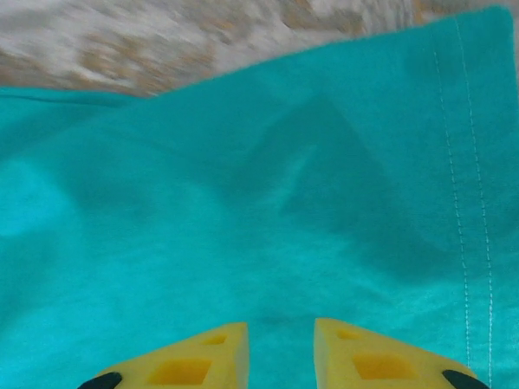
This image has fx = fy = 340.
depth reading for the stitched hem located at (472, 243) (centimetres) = 11.3
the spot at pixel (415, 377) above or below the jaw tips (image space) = below
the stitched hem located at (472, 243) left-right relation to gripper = right
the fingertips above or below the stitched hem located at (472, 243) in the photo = below
